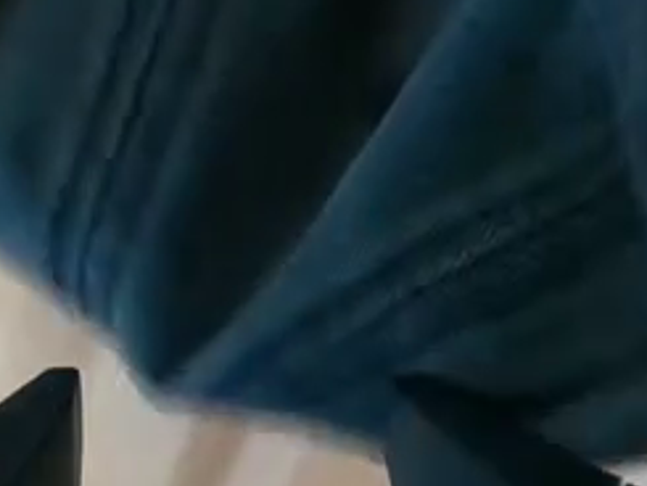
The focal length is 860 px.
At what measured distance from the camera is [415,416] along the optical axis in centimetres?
9.9

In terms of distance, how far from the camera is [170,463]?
33.7cm

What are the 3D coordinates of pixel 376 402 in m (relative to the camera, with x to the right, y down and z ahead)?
(0.006, 0.021, 0.113)

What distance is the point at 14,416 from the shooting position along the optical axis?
8.6 centimetres

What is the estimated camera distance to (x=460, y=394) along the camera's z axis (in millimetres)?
104

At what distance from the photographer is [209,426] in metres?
0.340

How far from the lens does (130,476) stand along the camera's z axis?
13.19 inches

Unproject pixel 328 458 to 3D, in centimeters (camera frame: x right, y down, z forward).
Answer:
(0.1, 8.4, 33.9)

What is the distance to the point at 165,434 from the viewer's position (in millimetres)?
338

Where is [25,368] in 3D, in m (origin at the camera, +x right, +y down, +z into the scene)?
(-0.124, 0.052, 0.341)

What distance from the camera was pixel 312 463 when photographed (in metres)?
0.339

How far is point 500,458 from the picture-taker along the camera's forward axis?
8.5 cm
